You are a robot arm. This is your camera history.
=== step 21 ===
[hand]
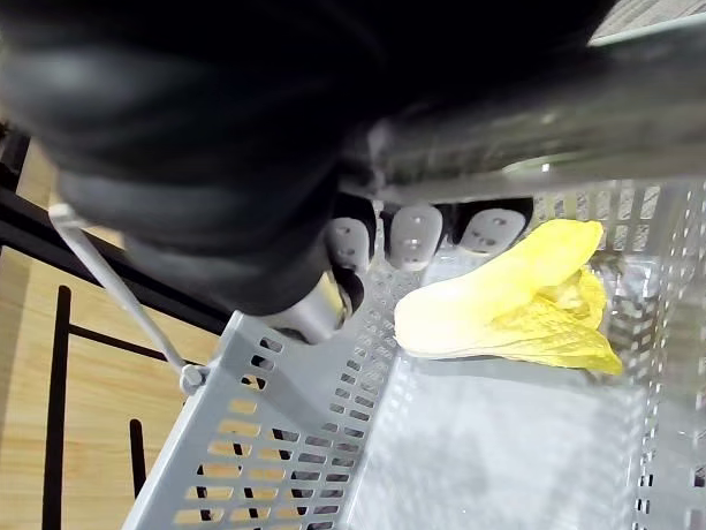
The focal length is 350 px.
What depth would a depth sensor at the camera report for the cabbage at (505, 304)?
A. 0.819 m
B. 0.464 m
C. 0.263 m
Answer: C
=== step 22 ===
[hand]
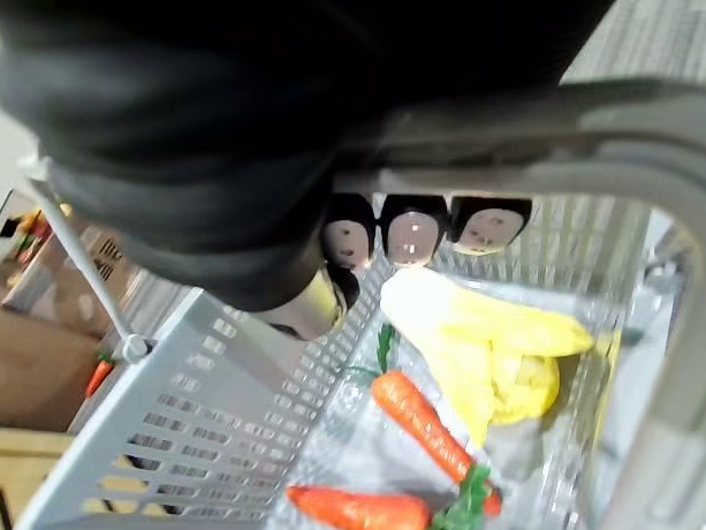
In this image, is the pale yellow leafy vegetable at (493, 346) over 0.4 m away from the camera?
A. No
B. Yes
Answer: A
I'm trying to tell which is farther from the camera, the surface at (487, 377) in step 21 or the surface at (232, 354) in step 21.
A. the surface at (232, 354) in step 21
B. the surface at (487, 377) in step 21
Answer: B
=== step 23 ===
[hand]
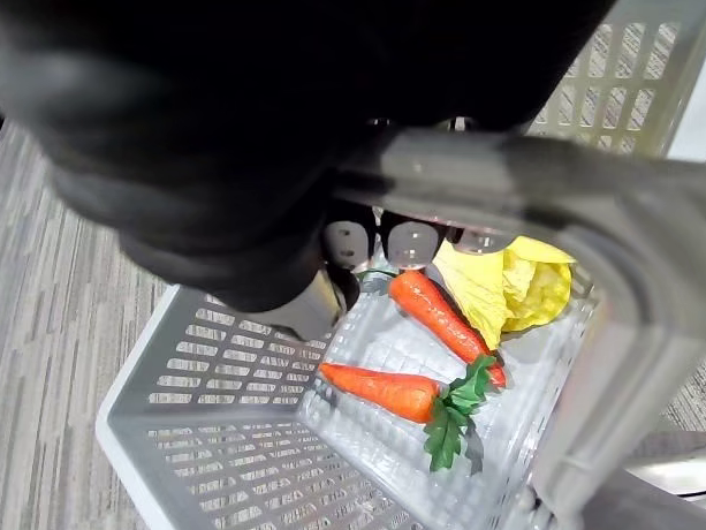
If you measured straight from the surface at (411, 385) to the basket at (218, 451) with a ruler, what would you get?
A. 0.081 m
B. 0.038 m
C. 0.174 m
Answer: C
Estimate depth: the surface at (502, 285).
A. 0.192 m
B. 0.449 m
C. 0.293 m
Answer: C
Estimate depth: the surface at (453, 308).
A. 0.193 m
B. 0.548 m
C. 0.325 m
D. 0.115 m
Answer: C
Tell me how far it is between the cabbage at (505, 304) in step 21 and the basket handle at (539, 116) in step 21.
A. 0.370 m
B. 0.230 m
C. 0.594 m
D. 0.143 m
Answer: B
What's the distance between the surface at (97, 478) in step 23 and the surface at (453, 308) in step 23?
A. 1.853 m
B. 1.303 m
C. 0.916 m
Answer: C
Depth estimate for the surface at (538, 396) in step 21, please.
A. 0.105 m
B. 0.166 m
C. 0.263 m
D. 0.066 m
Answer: C
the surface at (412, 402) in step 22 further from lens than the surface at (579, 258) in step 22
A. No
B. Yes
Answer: B
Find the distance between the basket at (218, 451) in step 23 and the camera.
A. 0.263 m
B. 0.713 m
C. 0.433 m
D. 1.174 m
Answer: A
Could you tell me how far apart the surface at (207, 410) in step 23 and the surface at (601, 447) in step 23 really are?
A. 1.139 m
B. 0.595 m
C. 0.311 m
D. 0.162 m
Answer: C
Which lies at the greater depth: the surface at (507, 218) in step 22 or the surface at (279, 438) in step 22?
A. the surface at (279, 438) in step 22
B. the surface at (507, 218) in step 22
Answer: A
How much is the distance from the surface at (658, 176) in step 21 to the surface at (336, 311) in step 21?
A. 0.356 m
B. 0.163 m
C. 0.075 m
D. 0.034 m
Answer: C
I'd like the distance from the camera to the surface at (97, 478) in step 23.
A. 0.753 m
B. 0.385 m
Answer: A
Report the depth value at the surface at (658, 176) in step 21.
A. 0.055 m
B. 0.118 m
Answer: A
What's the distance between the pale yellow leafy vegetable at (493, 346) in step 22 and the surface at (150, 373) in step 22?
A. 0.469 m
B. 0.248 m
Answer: B
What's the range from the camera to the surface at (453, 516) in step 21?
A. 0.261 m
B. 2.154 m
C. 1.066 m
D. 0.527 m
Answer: A
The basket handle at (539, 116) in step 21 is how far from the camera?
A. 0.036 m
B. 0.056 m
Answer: B
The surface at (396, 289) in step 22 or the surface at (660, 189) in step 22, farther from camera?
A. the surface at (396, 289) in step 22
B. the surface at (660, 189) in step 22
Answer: A
